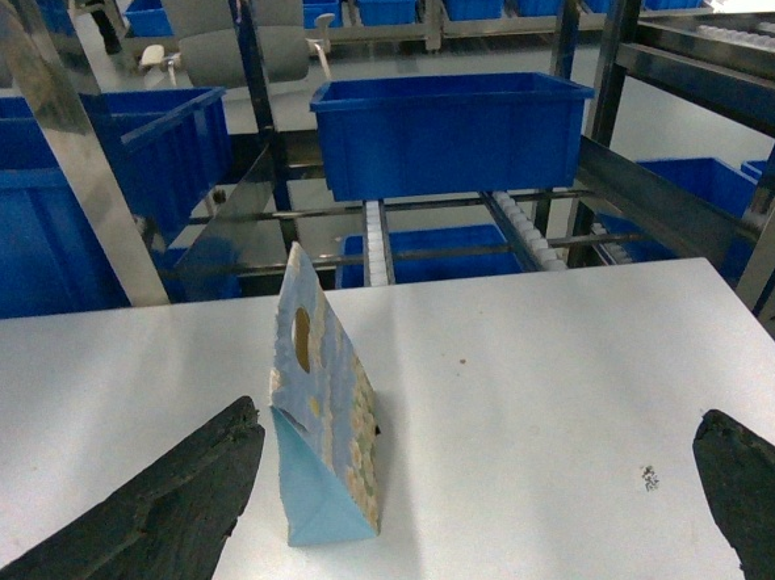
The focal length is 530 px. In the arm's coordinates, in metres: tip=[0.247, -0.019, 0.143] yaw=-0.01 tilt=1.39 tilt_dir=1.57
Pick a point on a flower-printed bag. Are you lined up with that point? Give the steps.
Flower-printed bag: pixel (322, 394)
Going straight down, the gripper lands: below the picture
Error right in the picture ≈ -0.075 m
Error up in the picture ≈ 0.124 m
Picture right, in the arm's axes = (cos(yaw), sin(yaw)) = (cos(-0.01), sin(-0.01)) = (1.000, -0.010)
Picture up, in the arm's axes = (-sin(yaw), cos(yaw)) = (0.010, 1.000)
Move = error right × picture right + error up × picture up = -0.075 × (1.000, -0.010) + 0.124 × (0.010, 1.000) = (-0.074, 0.125) m
Target = tip + move = (0.247, -0.019) + (-0.074, 0.125) = (0.173, 0.106) m
Length of the move = √((-0.074)² + 0.125²) = 0.145 m
Lined up (within 0.02 m)? 0.145 ≥ 0.02, so no
